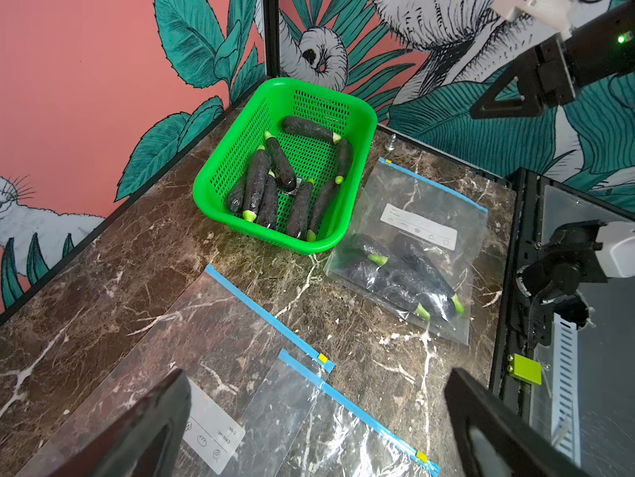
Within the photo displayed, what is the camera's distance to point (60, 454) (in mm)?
343

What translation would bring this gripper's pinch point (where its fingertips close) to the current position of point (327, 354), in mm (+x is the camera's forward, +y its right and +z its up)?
(333, 16, -124)

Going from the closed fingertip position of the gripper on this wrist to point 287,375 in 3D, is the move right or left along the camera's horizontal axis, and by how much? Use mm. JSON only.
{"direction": "left", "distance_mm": 45}

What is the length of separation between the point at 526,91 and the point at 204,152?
57.9cm

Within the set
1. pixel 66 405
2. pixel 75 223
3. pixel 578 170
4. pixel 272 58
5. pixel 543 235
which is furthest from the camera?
pixel 272 58

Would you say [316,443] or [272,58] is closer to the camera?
[316,443]

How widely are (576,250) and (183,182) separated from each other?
26.98 inches

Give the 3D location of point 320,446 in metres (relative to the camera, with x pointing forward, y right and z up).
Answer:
(0.374, 0.005, -0.267)

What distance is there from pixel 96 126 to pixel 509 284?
0.792 meters

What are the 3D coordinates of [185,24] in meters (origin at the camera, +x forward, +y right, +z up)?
(0.513, -0.260, 0.394)

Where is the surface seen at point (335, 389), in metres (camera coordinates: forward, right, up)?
(0.407, 0.027, -0.212)

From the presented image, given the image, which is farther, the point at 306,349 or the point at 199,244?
the point at 199,244

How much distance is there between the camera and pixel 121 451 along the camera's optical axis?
0.066 metres

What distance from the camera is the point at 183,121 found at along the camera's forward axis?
0.606m

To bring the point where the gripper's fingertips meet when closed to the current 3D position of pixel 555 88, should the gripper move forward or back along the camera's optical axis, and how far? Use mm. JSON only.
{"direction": "forward", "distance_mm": 164}

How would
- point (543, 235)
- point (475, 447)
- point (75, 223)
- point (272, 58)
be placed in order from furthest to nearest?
1. point (272, 58)
2. point (543, 235)
3. point (75, 223)
4. point (475, 447)

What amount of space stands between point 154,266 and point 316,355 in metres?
0.314

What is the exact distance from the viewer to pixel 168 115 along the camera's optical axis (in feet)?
1.852

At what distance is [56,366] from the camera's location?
386 millimetres

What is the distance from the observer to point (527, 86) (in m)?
0.275

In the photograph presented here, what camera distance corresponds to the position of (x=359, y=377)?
419mm

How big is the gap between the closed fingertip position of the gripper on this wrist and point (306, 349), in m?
0.349

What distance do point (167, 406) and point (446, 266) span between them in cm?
50.0

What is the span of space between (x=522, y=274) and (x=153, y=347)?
25.26 inches

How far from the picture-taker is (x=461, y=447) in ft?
0.289

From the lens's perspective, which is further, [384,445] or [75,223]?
[75,223]

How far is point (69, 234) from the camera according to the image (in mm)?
482
